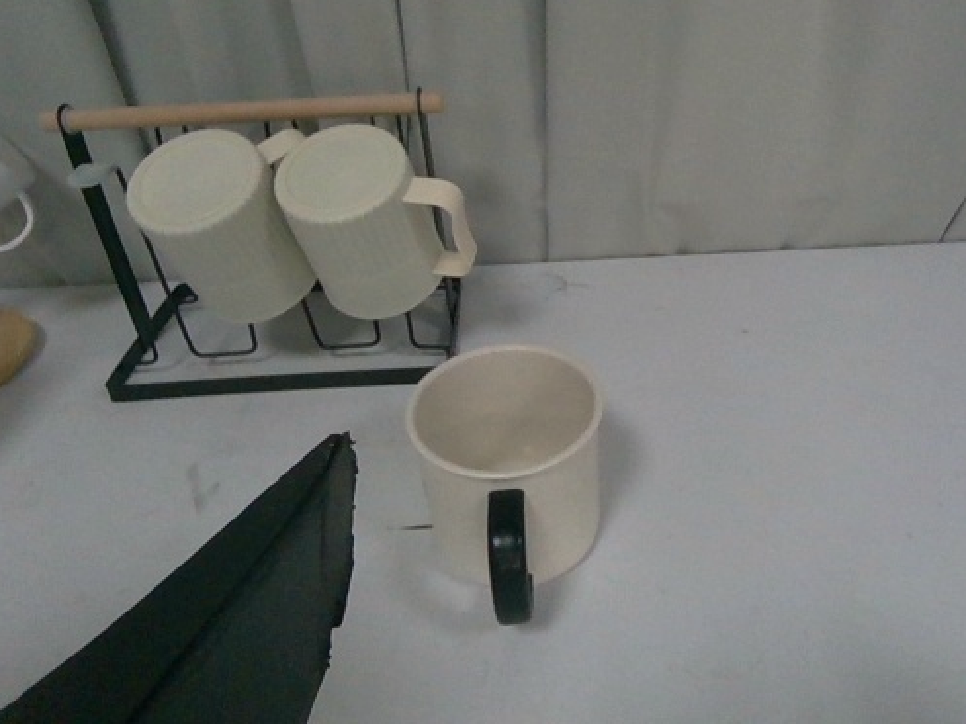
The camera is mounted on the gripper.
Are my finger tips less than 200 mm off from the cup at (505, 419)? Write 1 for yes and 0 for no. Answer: 0
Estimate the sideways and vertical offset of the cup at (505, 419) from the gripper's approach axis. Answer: 49 mm to the left and 222 mm down
